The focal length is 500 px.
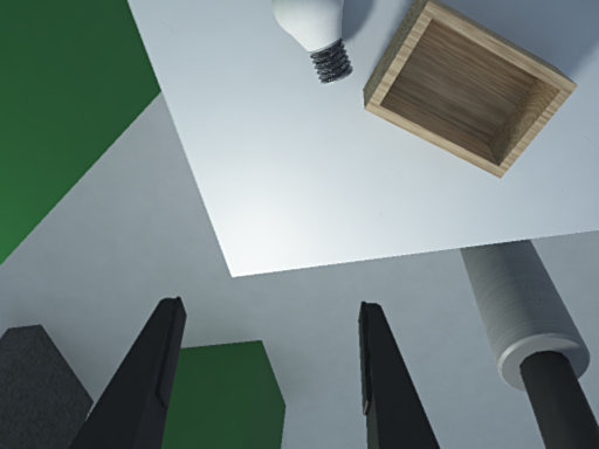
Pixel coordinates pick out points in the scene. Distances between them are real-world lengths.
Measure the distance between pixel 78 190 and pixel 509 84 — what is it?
1.321 meters

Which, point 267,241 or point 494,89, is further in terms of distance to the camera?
point 267,241

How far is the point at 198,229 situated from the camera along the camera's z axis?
1.480m

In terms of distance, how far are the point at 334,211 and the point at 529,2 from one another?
220 millimetres

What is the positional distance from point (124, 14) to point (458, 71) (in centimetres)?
95.8

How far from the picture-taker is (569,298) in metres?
1.513

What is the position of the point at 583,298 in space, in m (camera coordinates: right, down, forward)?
(0.855, 0.224, 1.509)

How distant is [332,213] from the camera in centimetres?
45.7

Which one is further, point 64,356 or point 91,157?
point 64,356

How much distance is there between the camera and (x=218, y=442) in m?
1.411

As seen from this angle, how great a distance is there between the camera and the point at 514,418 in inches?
72.45

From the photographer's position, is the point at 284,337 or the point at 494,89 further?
the point at 284,337

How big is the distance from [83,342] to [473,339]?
135.3 cm

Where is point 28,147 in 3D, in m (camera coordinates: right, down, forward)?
(-0.406, -0.115, 0.750)

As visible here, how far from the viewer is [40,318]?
1.747 metres

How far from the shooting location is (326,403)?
74.06 inches

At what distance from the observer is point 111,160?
1.374 m
